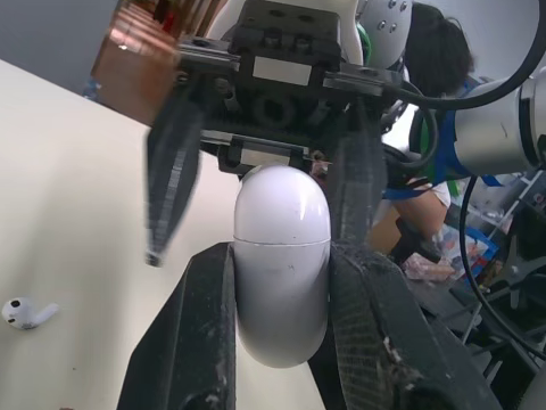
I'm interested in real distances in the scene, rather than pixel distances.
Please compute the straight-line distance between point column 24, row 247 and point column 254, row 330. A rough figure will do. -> Just about 24 cm.
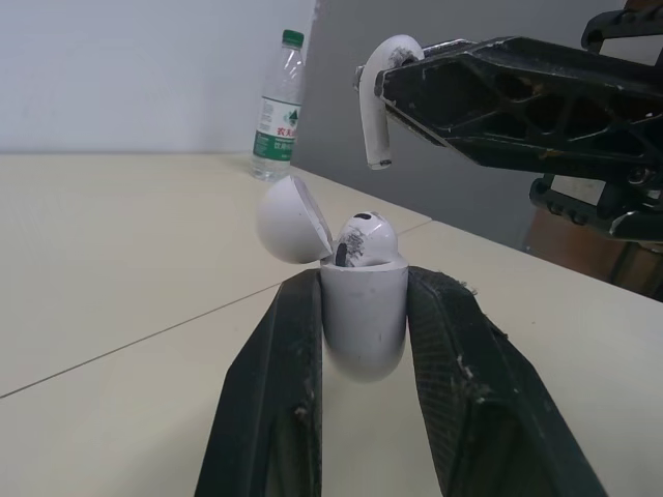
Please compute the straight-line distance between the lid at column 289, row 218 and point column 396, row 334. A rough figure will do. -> Just about 3 cm.
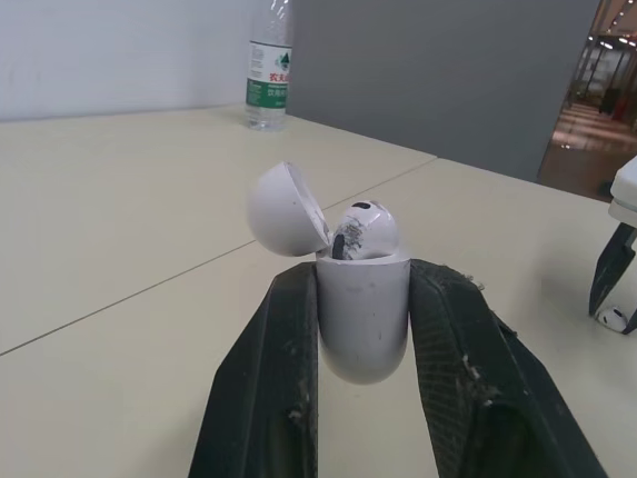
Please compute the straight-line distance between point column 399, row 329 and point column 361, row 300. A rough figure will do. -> Just about 1 cm.
